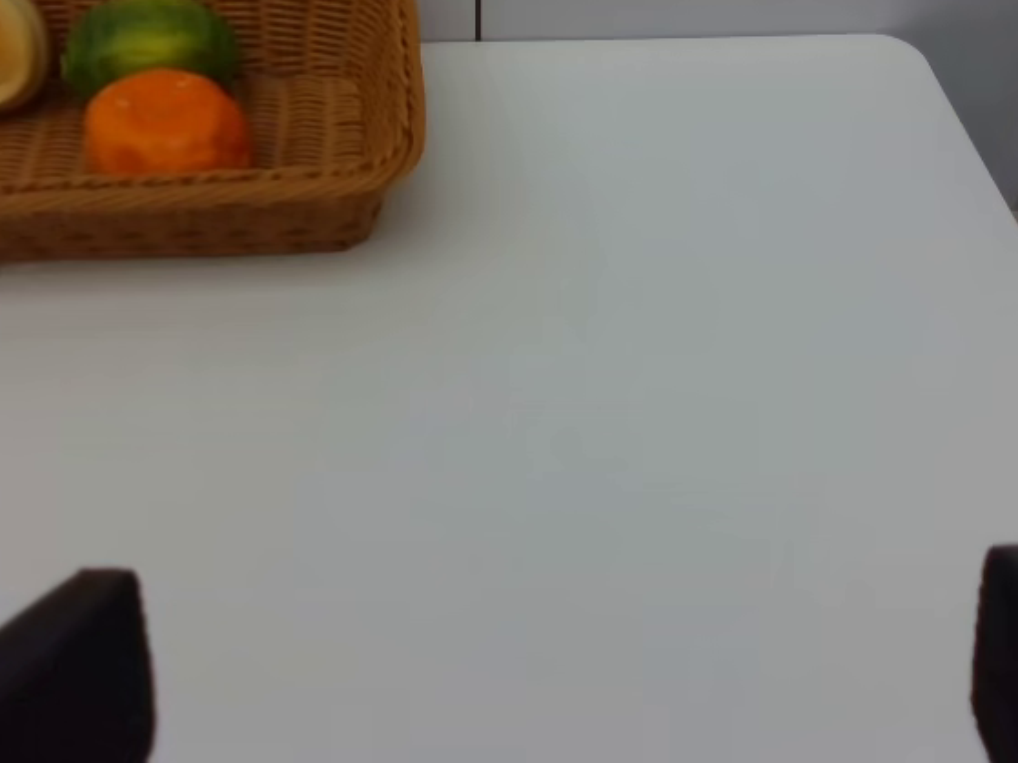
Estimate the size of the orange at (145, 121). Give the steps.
Real size ≈ 7.0 cm
Edges: (87, 123), (245, 118)
Size in pixels = √((245 - 87)² + (123 - 118)²) = 158 px
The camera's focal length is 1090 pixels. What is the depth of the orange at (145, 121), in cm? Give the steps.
Depth = focal length × real size / size in pixels = 1090 × 7.0 / 158 = 48.3 cm
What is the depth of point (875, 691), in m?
0.392
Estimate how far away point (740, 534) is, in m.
0.435
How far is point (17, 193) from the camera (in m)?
0.467
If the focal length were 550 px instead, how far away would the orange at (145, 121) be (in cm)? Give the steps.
Depth = focal length × real size / size in pixels = 550 × 7.0 / 158 = 24.4 cm
